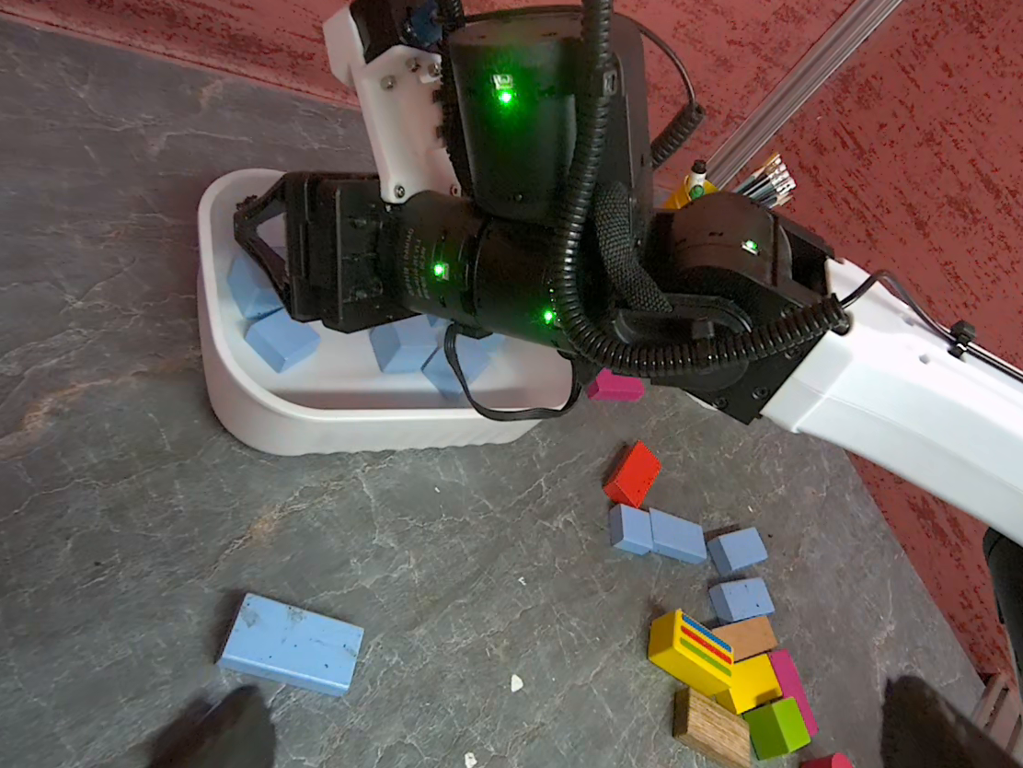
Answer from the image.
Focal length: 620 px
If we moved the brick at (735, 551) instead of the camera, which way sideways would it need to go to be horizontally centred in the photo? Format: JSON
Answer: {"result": "left"}
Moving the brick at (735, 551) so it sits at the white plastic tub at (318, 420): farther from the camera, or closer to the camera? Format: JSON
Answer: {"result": "closer"}
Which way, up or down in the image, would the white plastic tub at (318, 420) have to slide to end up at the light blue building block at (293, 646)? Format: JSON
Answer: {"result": "down"}
